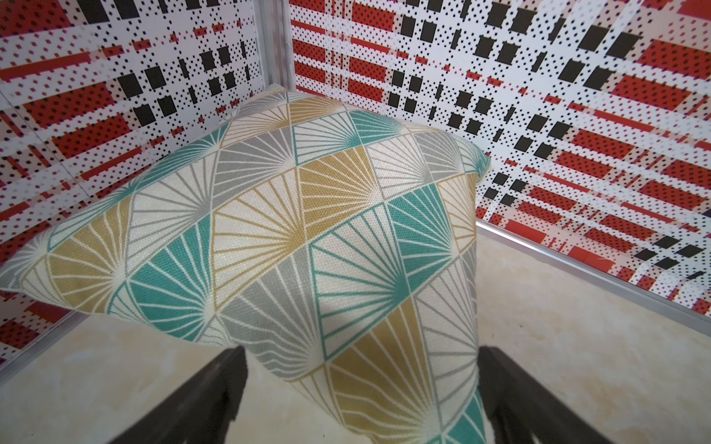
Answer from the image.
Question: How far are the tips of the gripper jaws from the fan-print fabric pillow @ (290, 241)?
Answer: 106 mm

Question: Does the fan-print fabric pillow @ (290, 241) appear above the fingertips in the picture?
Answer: yes

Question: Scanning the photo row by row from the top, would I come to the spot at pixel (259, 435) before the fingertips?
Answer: no

